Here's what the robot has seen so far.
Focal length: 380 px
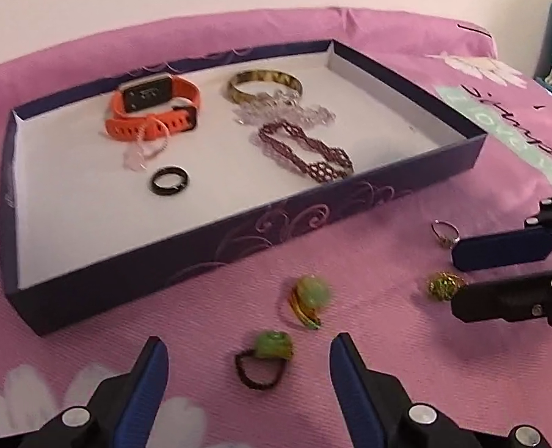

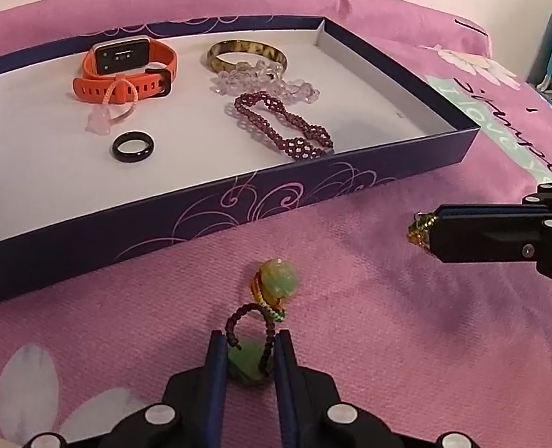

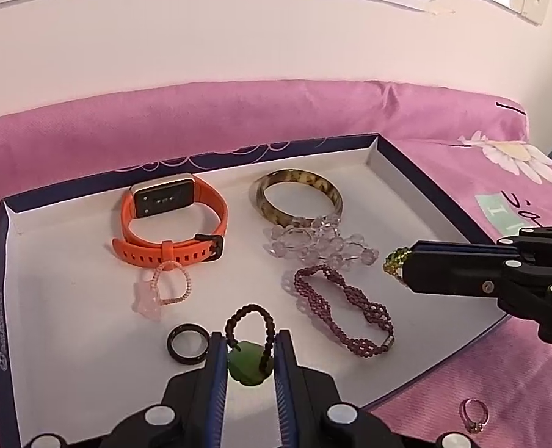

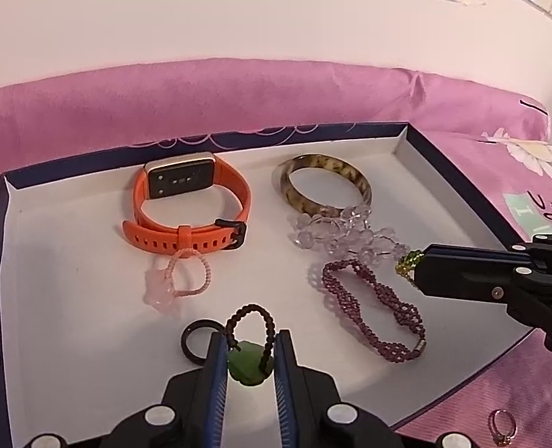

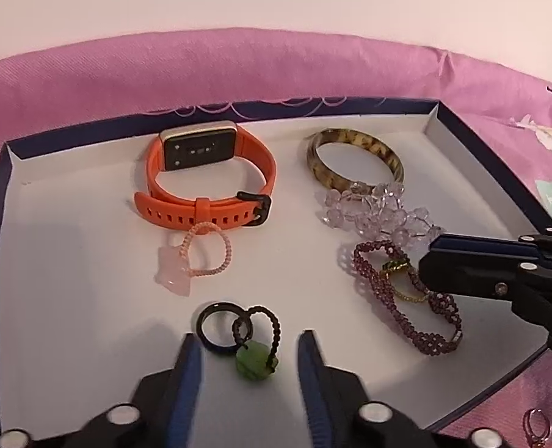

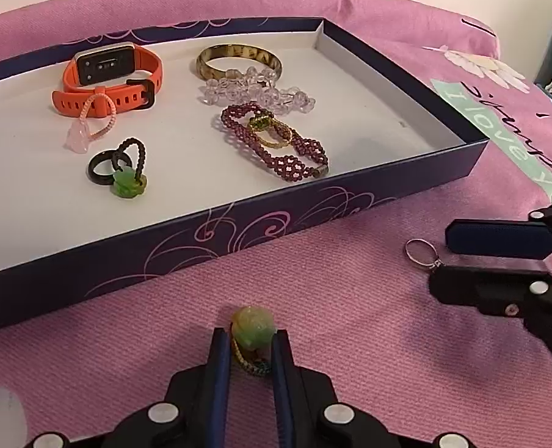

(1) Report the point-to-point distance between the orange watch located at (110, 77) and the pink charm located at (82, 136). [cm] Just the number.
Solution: 7.7
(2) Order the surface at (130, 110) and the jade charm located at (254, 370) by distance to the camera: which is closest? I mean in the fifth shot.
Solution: jade charm located at (254, 370)
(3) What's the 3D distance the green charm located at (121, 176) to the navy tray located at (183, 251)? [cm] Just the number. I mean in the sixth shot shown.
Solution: 5.4
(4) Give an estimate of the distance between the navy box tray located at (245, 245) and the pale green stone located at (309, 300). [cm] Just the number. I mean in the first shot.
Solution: 3.9
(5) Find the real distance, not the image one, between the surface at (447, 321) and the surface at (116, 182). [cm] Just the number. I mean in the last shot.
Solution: 15.9
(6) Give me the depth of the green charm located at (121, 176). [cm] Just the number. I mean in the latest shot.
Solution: 15.8
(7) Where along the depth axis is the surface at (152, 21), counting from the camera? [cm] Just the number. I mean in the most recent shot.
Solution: 29.2
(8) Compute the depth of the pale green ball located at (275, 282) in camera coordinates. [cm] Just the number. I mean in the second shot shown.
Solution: 13.9
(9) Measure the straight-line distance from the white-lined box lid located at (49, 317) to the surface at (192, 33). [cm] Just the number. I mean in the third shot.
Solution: 24.3
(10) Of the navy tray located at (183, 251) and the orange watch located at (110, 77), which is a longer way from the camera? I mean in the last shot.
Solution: orange watch
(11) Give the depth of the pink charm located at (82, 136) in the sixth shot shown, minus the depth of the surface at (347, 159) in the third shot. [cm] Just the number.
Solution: -14.0
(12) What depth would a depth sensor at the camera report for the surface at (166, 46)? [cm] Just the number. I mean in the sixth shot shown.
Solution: 24.7
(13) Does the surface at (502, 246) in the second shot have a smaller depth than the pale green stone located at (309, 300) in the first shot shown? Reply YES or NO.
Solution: YES
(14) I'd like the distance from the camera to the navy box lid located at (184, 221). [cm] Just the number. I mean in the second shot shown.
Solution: 14.2
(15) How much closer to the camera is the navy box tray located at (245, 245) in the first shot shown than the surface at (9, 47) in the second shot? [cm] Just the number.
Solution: 7.4
